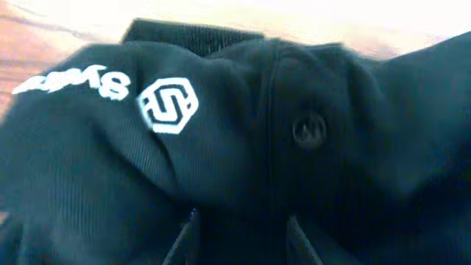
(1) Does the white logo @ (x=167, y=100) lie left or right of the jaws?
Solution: Left
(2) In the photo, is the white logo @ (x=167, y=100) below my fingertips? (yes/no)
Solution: No
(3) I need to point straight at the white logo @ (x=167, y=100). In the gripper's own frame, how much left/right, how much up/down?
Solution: 1.1 in left and 1.6 in up
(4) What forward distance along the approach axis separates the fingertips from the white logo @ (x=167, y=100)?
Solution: 0.9 in
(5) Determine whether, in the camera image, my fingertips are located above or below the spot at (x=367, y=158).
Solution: Below
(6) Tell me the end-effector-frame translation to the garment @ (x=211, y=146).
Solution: 0.4 in left, 1.0 in up and 0.5 in forward
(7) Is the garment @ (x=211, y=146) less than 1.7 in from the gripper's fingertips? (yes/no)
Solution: Yes
